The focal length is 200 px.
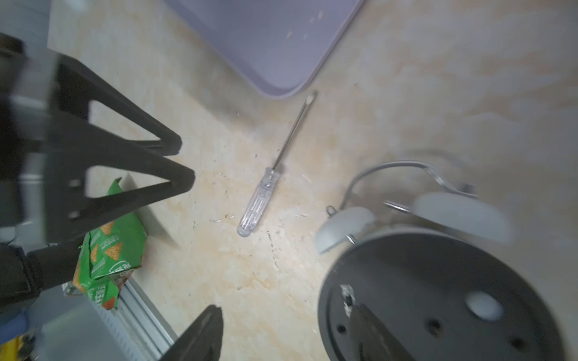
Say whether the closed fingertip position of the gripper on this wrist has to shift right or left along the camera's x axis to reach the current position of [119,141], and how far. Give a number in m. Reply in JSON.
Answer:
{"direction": "left", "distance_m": 0.088}

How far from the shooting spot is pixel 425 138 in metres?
0.146

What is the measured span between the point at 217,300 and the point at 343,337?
0.184 m

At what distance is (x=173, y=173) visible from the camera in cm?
13.6

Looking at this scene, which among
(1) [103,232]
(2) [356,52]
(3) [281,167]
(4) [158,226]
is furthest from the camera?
(4) [158,226]

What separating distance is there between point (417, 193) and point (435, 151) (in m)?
0.030

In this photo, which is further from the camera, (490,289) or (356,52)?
(356,52)

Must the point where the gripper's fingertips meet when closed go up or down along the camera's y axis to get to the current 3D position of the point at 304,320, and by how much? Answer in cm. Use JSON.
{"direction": "down", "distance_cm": 7.2}

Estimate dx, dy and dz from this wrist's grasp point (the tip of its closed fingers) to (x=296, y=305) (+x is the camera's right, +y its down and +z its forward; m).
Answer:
(0.010, 0.059, 0.115)

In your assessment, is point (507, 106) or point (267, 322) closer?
point (507, 106)

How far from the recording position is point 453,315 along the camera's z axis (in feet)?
0.353

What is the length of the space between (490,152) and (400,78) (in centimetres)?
7.4

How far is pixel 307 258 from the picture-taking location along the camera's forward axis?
0.198m

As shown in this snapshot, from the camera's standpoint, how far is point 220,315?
0.092 m

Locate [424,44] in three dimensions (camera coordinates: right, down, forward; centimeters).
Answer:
(9.5, -9.5, 13.9)

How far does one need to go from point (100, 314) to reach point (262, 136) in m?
0.452

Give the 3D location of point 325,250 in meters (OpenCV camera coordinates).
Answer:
(0.027, 0.037, 0.138)

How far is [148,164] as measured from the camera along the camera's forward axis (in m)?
0.120

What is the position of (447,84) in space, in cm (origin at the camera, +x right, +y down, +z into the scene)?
(10.9, -6.8, 13.7)

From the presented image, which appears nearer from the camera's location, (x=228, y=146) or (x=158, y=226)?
(x=228, y=146)

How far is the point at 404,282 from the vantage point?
11.5 centimetres

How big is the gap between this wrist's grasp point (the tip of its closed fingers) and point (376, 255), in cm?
6.0

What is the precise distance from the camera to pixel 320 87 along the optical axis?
0.564 feet

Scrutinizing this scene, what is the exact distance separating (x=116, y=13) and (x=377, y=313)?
429mm

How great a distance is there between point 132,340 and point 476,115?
51.8cm

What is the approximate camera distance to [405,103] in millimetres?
148

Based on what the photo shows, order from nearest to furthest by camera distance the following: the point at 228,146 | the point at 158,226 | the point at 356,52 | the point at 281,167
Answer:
the point at 356,52 → the point at 281,167 → the point at 228,146 → the point at 158,226
